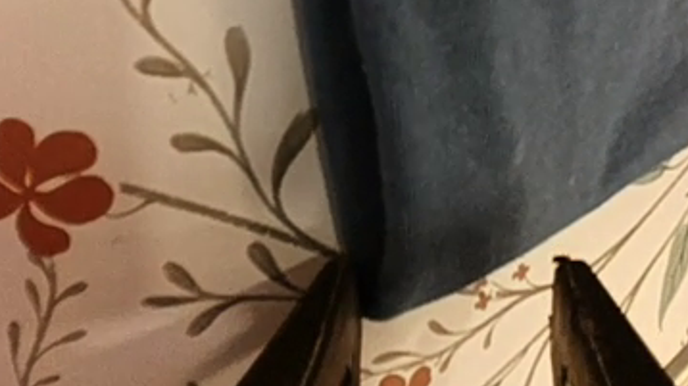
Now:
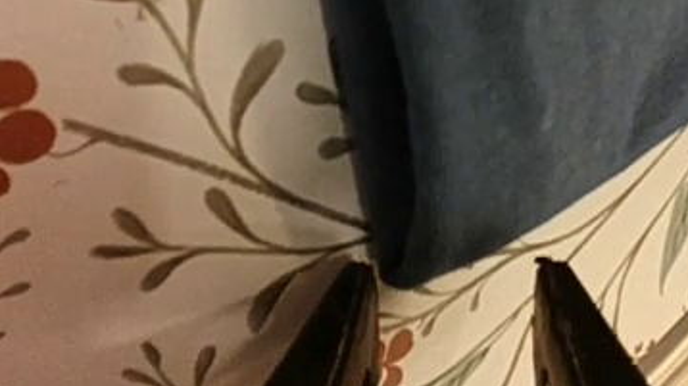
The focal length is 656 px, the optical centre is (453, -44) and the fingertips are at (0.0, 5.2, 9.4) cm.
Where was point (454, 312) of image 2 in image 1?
[468, 350]
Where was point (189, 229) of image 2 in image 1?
[232, 280]
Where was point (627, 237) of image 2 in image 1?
[628, 277]
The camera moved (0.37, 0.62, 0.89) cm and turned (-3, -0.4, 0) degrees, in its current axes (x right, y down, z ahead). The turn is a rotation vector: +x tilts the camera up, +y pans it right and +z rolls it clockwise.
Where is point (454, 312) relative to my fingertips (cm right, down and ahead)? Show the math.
In image 1: (468, 350)
Lens distortion: too large to triangulate
Depth ≈ 10.8 cm
Right of the camera ≈ 0.0 cm
Down from the camera ≈ 6.5 cm
Offset = (right, down, depth) − fingertips = (0.0, 6.5, 10.8) − (0.0, 5.2, 9.4) = (0.0, 1.3, 1.4) cm
Would closing now pinch that exact spot? no
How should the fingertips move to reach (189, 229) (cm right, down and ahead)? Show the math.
In image 1: (232, 280)
Lens distortion: noticeable, but triangulation still works here
Without the rotation = (232, 280) rotated by (3, 0.4, 0) degrees = (242, 238)
Shift in x = 242 − 189 = 53 px
Pixels from centre = 242 − 453 = -211 px
Depth = (focal length × move right − pixels from centre × move ahead) / shift = (656 × 0.37 − (-211) × 0.89) / 53 = (242.72 − (-187.79)) / 53 = 430.51 / 53 = 8.1 cm
Right of the camera ≈ -3.7 cm
Down from the camera ≈ 3.8 cm
Offset = (right, down, depth) − fingertips = (-3.7, 3.8, 8.1) − (0.0, 5.2, 9.4) = (-3.7, -1.4, -1.3) cm
Would closing now pinch that exact spot? maybe
